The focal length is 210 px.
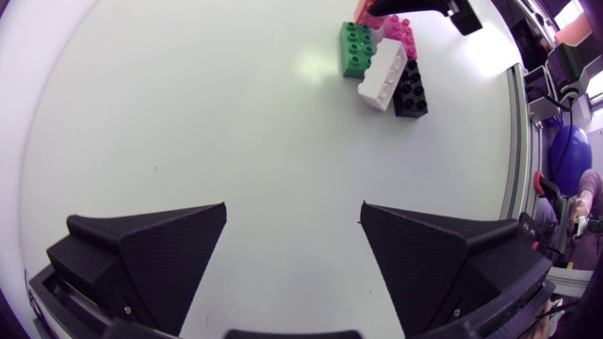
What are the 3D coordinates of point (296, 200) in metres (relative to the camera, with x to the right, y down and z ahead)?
(0.004, 0.041, 0.186)

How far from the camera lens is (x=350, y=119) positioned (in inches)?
7.82

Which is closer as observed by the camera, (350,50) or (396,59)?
(396,59)

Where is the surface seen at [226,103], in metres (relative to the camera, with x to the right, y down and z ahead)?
(-0.063, -0.049, 0.199)

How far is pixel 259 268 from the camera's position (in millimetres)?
175

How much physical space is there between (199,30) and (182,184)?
18.2 centimetres

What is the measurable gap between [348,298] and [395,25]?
30.0 centimetres

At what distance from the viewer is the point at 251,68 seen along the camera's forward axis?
205 mm

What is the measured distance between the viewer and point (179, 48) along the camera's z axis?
0.687 feet

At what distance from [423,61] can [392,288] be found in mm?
256

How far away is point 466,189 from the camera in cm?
19.0

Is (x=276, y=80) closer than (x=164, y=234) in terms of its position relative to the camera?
No

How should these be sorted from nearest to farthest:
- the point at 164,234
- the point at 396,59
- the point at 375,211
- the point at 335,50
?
the point at 164,234
the point at 375,211
the point at 396,59
the point at 335,50

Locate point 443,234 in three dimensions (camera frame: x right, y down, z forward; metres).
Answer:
(0.045, 0.024, 0.048)

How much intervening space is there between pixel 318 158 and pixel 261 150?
0.05 metres

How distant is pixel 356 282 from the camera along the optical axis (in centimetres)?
17.4

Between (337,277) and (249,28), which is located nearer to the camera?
(337,277)

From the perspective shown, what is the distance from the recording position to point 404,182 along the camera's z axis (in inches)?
7.49

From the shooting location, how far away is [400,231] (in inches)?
2.83

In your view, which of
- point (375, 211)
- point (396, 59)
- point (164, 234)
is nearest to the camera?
point (164, 234)

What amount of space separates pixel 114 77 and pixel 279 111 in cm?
23.9

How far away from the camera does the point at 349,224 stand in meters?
0.18

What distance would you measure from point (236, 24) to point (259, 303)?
11.98 inches
